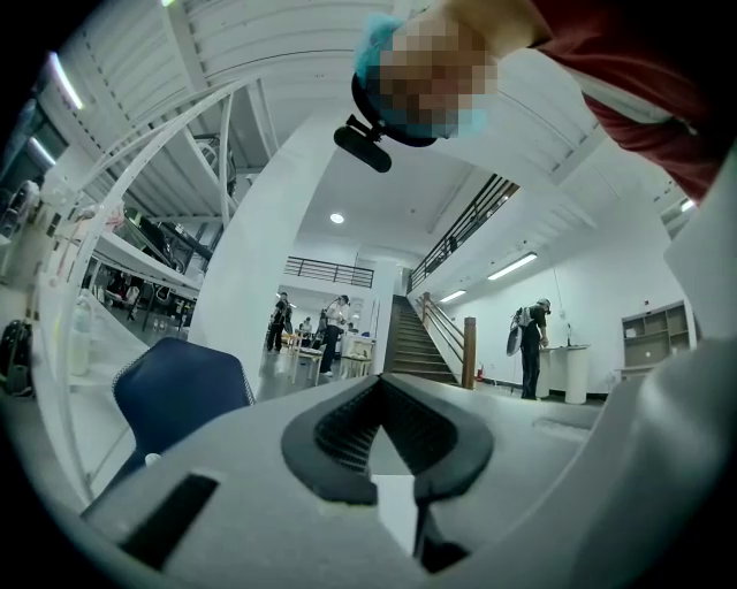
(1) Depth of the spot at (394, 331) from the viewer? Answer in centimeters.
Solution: Around 267.7 centimeters.
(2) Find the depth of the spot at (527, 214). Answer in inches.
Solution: The camera is 76.0 inches from the spot at (527, 214).
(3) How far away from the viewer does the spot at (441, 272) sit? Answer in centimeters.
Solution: The depth is 447.9 centimeters.
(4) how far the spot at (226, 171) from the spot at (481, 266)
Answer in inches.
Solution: I'd say 178.0 inches.
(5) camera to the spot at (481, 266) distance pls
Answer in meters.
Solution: About 3.699 meters.
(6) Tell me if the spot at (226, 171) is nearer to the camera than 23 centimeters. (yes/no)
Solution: No
